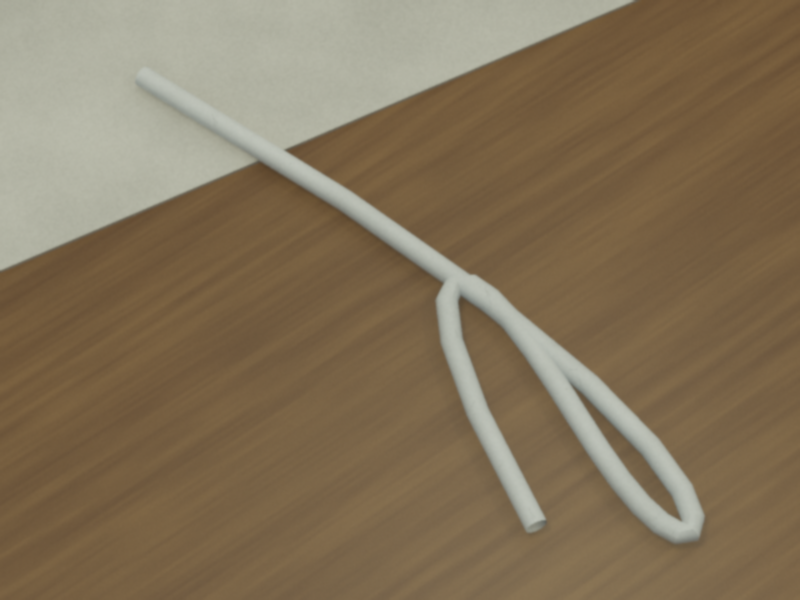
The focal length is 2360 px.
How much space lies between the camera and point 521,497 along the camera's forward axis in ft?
1.595

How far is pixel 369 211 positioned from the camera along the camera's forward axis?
0.520 metres

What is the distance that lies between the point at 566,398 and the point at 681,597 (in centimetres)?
4.9

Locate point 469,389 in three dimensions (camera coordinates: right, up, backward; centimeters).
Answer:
(1.5, -1.9, -49.8)

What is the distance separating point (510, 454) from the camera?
0.492 m

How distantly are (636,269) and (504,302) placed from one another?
3.3 centimetres

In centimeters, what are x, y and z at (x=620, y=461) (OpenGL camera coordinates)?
(4.6, -3.4, -49.2)

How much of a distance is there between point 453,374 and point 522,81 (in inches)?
3.19

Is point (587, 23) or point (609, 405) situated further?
point (587, 23)

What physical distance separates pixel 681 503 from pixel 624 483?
0.012 metres

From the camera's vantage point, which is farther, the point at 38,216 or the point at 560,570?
the point at 38,216

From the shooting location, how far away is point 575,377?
501mm

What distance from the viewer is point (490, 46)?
0.549m

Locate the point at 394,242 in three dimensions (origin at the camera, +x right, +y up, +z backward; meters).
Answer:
(-0.001, 0.013, -0.518)

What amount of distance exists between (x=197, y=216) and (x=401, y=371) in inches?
2.35

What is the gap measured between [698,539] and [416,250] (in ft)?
0.292

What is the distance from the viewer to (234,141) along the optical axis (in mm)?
531

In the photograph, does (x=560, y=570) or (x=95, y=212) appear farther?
(x=95, y=212)

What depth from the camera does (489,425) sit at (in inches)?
19.46

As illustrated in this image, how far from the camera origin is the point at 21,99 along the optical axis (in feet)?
1.771

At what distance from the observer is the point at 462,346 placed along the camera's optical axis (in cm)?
50.4
